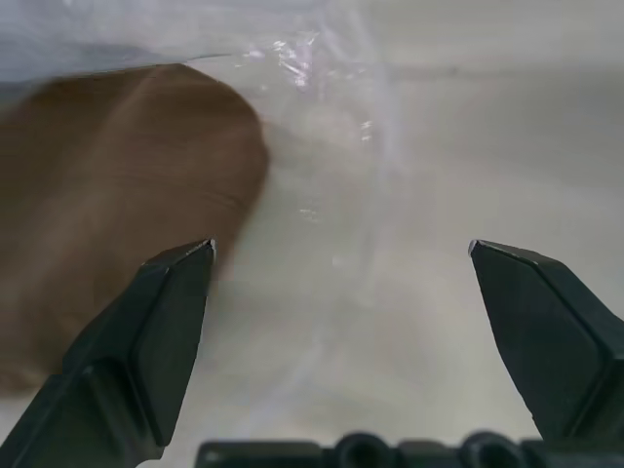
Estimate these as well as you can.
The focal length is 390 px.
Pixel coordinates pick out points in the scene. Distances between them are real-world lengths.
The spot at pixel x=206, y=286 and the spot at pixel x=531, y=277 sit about 3 inches from each other.
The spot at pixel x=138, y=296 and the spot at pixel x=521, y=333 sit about 3 inches from each other.
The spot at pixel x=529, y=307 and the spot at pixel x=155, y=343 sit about 3 inches from each other.
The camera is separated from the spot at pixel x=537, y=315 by 3 inches.
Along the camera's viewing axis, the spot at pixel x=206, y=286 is 4 inches out.
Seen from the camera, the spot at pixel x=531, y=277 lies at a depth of 3 inches.
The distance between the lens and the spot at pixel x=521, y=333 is 3 inches.
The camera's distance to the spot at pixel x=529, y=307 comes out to 3 inches.
